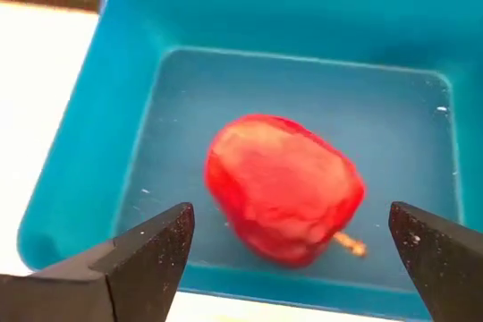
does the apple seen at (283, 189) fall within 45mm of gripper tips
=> yep
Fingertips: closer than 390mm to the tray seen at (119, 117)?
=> yep
